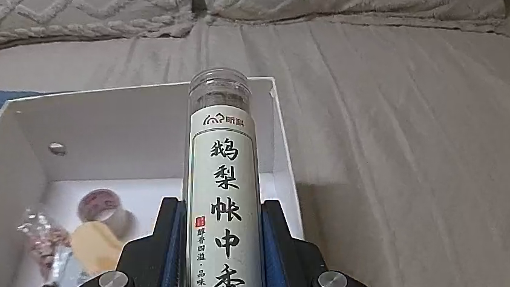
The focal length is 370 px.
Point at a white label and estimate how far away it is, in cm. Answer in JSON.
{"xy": [226, 281], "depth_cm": 8.7}
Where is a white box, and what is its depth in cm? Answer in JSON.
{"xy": [122, 139], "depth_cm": 35.0}
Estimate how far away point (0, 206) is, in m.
0.29
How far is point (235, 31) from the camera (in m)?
0.67
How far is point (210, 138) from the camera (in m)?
0.12
